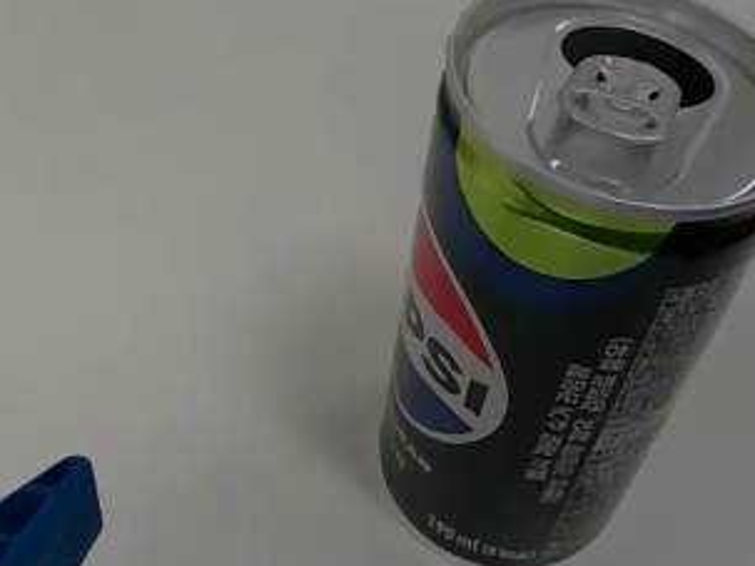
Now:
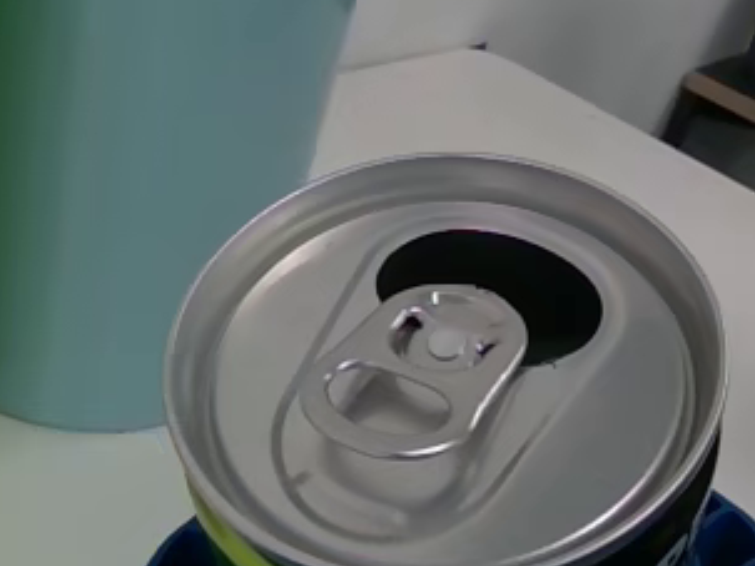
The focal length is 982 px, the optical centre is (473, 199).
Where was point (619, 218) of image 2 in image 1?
moved
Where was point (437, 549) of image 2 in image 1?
moved
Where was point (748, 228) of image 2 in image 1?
out of view
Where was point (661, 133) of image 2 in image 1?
out of view
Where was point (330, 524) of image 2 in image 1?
moved
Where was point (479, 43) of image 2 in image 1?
out of view
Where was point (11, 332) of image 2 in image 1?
out of view
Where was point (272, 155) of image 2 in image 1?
out of view
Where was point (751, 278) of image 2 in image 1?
out of view
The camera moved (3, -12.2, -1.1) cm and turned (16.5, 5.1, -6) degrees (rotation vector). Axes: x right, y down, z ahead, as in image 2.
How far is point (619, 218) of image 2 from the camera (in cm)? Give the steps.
In image 1: it moved, so can't triangulate
Depth ≈ 12.2 cm
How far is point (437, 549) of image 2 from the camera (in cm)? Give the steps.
In image 1: it moved, so can't triangulate
Depth ≈ 9.0 cm
